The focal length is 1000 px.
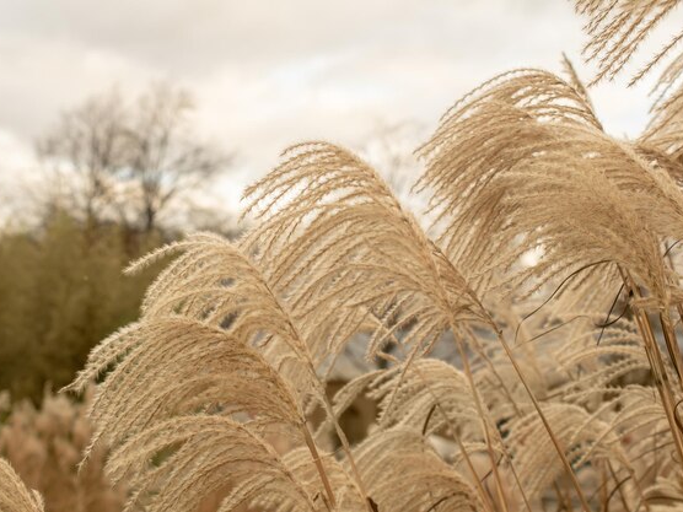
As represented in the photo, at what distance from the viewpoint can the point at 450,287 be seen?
2.44m

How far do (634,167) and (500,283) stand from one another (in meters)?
0.39

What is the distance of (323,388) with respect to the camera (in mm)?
2528

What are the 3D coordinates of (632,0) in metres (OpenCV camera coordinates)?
(0.68, -0.60, 2.33)

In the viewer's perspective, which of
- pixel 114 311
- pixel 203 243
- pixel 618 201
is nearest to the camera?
pixel 618 201

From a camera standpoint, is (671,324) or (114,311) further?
(114,311)

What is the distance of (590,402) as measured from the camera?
5.06m

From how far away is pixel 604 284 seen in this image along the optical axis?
291cm

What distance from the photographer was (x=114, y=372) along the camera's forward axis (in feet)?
7.71

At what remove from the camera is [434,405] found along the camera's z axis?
331cm

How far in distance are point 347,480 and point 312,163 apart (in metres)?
1.04

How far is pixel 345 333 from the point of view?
8.28 ft

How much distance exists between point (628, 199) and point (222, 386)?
3.43 ft

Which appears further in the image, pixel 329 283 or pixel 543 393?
pixel 543 393

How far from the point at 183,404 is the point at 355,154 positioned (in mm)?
749

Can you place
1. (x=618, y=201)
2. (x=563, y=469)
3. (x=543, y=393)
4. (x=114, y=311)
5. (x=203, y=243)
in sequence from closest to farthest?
1. (x=618, y=201)
2. (x=203, y=243)
3. (x=563, y=469)
4. (x=543, y=393)
5. (x=114, y=311)

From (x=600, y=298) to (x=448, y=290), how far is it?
101 cm

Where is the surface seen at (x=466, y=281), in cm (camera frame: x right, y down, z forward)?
(30, 6, 240)

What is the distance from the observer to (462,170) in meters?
2.43

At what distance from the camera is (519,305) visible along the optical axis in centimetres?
542

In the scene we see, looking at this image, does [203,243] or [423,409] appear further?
[423,409]

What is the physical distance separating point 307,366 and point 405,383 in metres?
0.87

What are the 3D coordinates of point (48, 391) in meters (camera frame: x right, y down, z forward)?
(-2.96, 1.37, 10.12)
